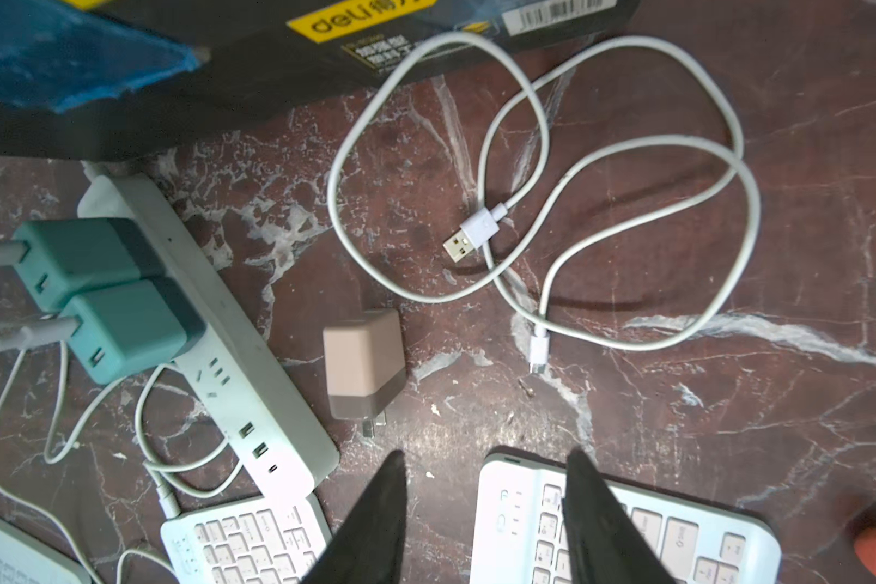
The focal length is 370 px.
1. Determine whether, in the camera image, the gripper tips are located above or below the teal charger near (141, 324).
In the camera image, the gripper tips are below the teal charger near (141, 324).
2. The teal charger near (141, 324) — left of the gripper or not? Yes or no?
yes
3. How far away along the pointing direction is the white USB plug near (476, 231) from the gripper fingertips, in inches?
Close to 4.3 in.
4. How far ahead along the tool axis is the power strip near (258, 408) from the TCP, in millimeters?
About 96 mm, forward only.
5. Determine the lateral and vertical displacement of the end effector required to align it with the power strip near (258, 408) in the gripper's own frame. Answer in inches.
It's 5.3 in to the left and 3.3 in down in the gripper's frame.
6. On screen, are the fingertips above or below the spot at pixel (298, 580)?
In the image, the fingertips are above the spot at pixel (298, 580).
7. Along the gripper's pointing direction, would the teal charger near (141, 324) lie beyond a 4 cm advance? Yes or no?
yes
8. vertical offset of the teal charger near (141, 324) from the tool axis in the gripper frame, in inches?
The gripper should go 1.0 in down.
